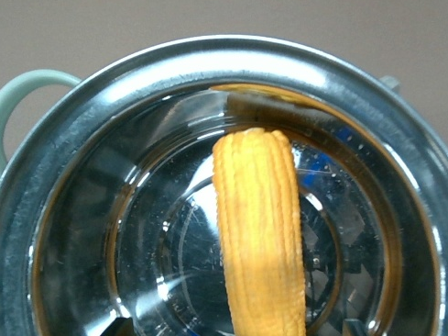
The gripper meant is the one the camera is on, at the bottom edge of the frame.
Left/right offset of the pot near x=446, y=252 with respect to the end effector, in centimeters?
9.3 centimeters to the right
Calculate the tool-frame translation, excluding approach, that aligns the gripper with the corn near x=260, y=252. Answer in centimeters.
0.9 centimeters to the right; 3.0 centimeters up
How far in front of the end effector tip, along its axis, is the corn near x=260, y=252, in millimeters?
Approximately 22 millimeters
